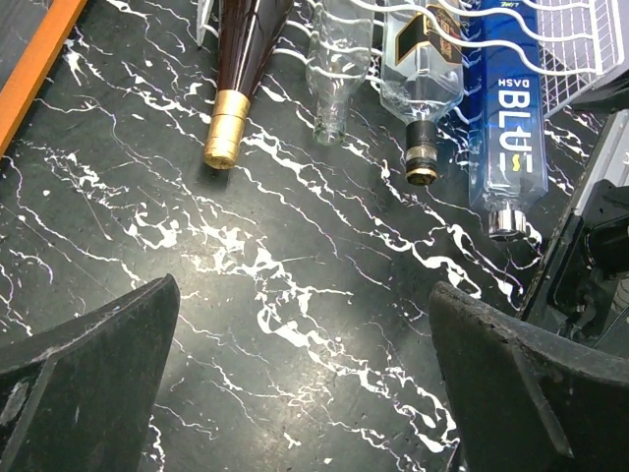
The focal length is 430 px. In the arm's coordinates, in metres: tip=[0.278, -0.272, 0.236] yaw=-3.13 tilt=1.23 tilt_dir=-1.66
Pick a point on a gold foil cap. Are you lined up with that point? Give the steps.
Gold foil cap: pixel (232, 105)
Going straight down, the gripper lands at: (224, 347)
Offset right in the picture ≈ -0.014 m
Offset up in the picture ≈ 0.193 m
Picture right, in the arm's axes = (cos(yaw), sin(yaw)) = (cos(-3.13), sin(-3.13)) = (-1.000, -0.012)
Picture up, in the arm's axes = (-sin(yaw), cos(yaw)) = (0.012, -1.000)
Move = offset right × picture right + offset up × picture up = -0.014 × (-1.000, -0.012) + 0.193 × (0.012, -1.000) = (0.016, -0.193) m
Goal = tip + move = (0.278, -0.272) + (0.016, -0.193) = (0.294, -0.465) m
Distance to move = √(0.016² + (-0.193)²) = 0.194 m
Lined up (within 0.02 m)? 0.194 ≥ 0.02, so no
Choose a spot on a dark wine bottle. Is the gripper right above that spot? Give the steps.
Dark wine bottle: pixel (252, 24)
Going straight down, the gripper lands at: (224, 347)
Offset right in the picture ≈ -0.003 m
Offset up in the picture ≈ 0.275 m
Picture right, in the arm's axes = (cos(yaw), sin(yaw)) = (cos(-3.13), sin(-3.13)) = (-1.000, -0.012)
Picture up, in the arm's axes = (-sin(yaw), cos(yaw)) = (0.012, -1.000)
Move = offset right × picture right + offset up × picture up = -0.003 × (-1.000, -0.012) + 0.275 × (0.012, -1.000) = (0.006, -0.275) m
Goal = tip + move = (0.278, -0.272) + (0.006, -0.275) = (0.284, -0.547) m
Distance to move = √(0.006² + (-0.275)²) = 0.275 m
Lined up (within 0.02 m)? 0.275 ≥ 0.02, so no
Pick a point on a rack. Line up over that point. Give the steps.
Rack: pixel (579, 24)
Going straight down, the gripper lands at: (224, 347)
Offset right in the picture ≈ 0.310 m
Offset up in the picture ≈ 0.308 m
Picture right, in the arm's axes = (cos(yaw), sin(yaw)) = (cos(-3.13), sin(-3.13)) = (-1.000, -0.012)
Picture up, in the arm's axes = (-sin(yaw), cos(yaw)) = (0.012, -1.000)
Move = offset right × picture right + offset up × picture up = 0.310 × (-1.000, -0.012) + 0.308 × (0.012, -1.000) = (-0.306, -0.312) m
Goal = tip + move = (0.278, -0.272) + (-0.306, -0.312) = (-0.028, -0.584) m
Distance to move = √((-0.306)² + (-0.312)²) = 0.437 m
Lined up already (within 0.02 m)? 0.437 ≥ 0.02, so no
